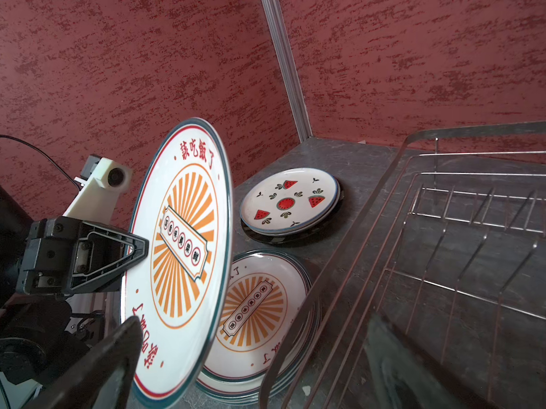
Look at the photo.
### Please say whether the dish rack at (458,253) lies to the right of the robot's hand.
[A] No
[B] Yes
B

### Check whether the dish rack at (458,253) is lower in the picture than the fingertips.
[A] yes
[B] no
B

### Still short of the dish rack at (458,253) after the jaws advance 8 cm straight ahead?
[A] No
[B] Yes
B

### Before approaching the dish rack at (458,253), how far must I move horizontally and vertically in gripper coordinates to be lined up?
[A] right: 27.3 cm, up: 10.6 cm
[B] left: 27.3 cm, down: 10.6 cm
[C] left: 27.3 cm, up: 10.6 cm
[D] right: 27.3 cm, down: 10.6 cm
D

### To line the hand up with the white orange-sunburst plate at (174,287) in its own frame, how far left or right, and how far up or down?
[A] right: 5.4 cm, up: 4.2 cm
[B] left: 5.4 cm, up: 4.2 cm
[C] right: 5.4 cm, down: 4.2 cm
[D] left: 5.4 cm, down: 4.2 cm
D

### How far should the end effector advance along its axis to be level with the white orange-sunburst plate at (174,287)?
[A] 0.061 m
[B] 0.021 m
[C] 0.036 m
A

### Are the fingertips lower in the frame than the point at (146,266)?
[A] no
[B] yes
B

